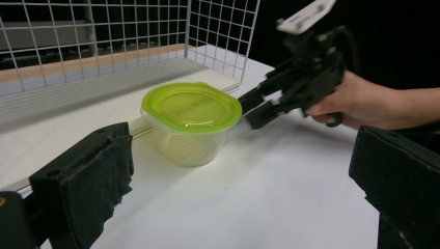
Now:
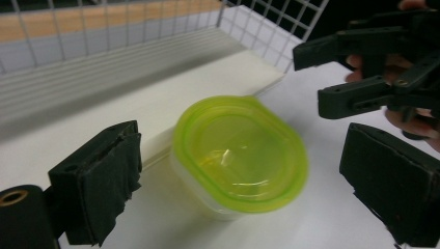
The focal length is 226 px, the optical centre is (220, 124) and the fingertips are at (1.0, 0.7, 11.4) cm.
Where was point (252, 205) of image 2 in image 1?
[203, 129]
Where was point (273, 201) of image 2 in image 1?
[217, 126]
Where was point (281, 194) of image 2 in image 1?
[223, 123]
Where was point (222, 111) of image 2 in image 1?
[179, 91]
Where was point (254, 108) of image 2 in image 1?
[204, 88]
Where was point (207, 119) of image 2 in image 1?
[167, 95]
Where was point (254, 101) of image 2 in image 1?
[204, 84]
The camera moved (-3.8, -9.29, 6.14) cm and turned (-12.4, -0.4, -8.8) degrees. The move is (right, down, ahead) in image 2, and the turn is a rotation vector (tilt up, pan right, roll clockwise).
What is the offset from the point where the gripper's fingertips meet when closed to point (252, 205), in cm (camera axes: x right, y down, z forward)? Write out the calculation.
Match in image 1: (203, 129)
Lens distortion: small
Corrected for the turn = (203, 129) rotated by (12.4, 0.4, 8.8) degrees = (207, 77)
Shift in y = 77 - 205 = -128 px
Pixels from centre = 77 - 124 = -47 px
Depth = (focal length · move down - pixels from centre · move ahead) / shift = (226 · (-9.29) - (-47) · 6.14) / (-128) = (-2099.54 - (-288.58)) / (-128) = -1810.96 / (-128) = 14.1 cm
Right of the camera = (x - centre x) · depth / focal length = (252 - 220) · 14.1 / 226 = 2.0 cm
Down from the camera = (y - centre y) · depth / focal length = (205 - 124) · 14.1 / 226 = 5.1 cm
Offset = (right, down, depth) - fingertips = (2.0, 5.1, 14.1) - (1.0, 0.7, 11.4) = (1.0, 4.4, 2.7) cm
Between the fingers? no
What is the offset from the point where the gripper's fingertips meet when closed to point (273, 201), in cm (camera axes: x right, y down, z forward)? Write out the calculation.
Match in image 1: (217, 126)
Lens distortion: small
Corrected for the turn = (217, 126) rotated by (12.4, 0.4, 8.8) degrees = (222, 76)
Shift in y = 76 - 201 = -125 px
Pixels from centre = 76 - 124 = -48 px
Depth = (focal length · move down - pixels from centre · move ahead) / shift = (226 · (-9.29) - (-48) · 6.14) / (-125) = (-2099.54 - (-294.72)) / (-125) = -1804.82 / (-125) = 14.4 cm
Right of the camera = (x - centre x) · depth / focal length = (273 - 220) · 14.4 / 226 = 3.4 cm
Down from the camera = (y - centre y) · depth / focal length = (201 - 124) · 14.4 / 226 = 4.9 cm
Offset = (right, down, depth) - fingertips = (3.4, 4.9, 14.4) - (1.0, 0.7, 11.4) = (2.4, 4.2, 3.0) cm
Between the fingers? no
